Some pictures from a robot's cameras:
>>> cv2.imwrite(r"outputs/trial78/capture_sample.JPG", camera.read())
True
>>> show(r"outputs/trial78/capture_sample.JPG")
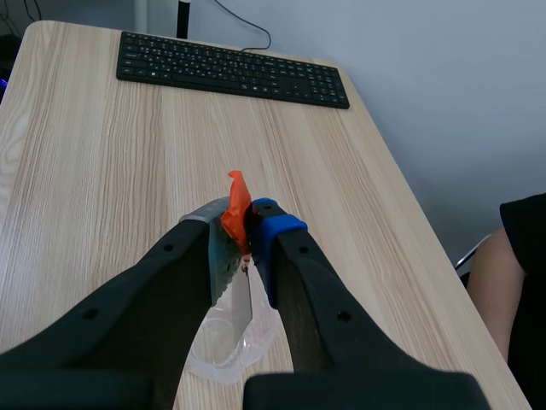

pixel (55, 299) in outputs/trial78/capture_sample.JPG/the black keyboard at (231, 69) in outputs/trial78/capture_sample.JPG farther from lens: black keyboard at (231, 69) in outputs/trial78/capture_sample.JPG
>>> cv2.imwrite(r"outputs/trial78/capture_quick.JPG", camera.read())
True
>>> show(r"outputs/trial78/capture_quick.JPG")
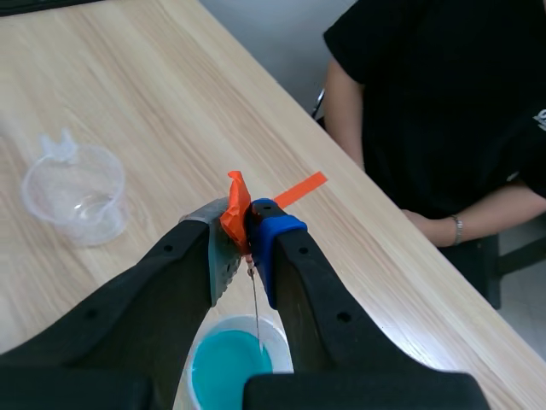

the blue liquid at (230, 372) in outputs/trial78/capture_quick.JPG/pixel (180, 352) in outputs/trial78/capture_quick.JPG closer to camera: pixel (180, 352) in outputs/trial78/capture_quick.JPG
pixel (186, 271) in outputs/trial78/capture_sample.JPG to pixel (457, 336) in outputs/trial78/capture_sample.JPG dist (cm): 44
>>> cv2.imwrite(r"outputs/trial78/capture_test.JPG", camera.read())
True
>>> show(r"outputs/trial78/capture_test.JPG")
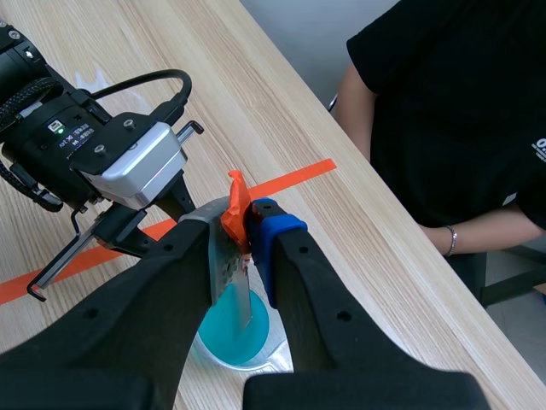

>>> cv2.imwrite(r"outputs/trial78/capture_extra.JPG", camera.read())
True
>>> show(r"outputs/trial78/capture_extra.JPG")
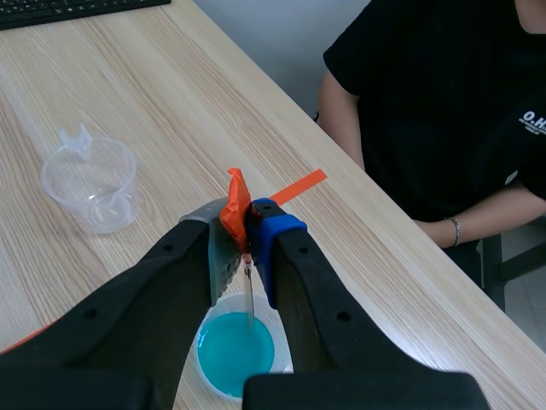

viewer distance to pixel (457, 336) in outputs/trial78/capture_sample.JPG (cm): 42
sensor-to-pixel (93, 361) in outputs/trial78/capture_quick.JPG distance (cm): 6
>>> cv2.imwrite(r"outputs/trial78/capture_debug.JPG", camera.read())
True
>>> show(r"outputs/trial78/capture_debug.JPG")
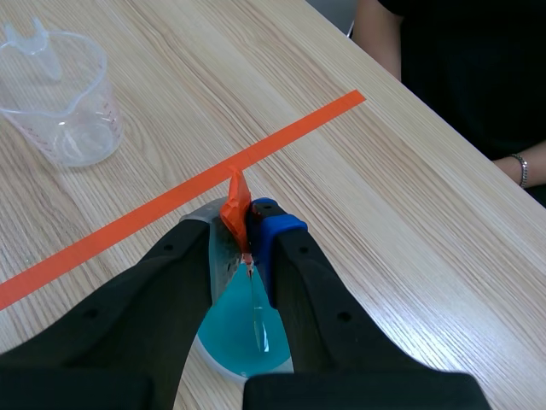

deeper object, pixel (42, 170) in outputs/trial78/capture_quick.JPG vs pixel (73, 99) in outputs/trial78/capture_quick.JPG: pixel (73, 99) in outputs/trial78/capture_quick.JPG
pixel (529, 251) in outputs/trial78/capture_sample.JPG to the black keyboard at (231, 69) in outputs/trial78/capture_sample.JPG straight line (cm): 59
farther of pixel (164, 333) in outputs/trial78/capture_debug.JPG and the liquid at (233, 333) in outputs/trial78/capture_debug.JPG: liquid at (233, 333) in outputs/trial78/capture_debug.JPG
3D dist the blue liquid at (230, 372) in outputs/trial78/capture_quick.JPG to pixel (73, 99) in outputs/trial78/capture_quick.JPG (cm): 43
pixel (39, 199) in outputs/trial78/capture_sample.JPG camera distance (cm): 37
